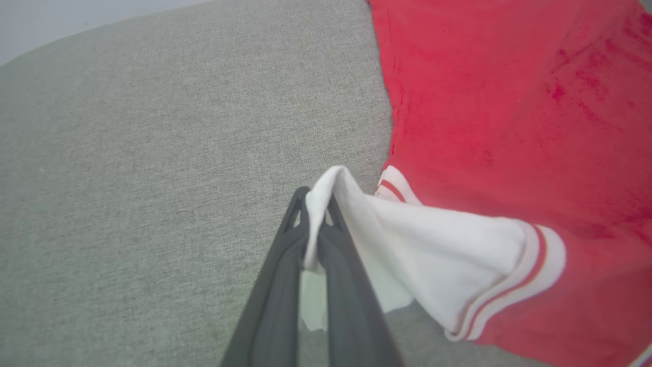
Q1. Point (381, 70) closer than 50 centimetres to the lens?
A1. yep

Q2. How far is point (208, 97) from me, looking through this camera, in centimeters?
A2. 19.4 centimetres

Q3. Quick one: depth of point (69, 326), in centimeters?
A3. 12.1 centimetres

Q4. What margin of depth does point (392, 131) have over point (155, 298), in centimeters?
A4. 4.2 centimetres

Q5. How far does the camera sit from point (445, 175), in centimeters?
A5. 14.7 centimetres

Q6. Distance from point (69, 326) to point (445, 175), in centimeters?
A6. 22.3 centimetres

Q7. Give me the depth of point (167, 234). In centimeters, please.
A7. 14.1 centimetres

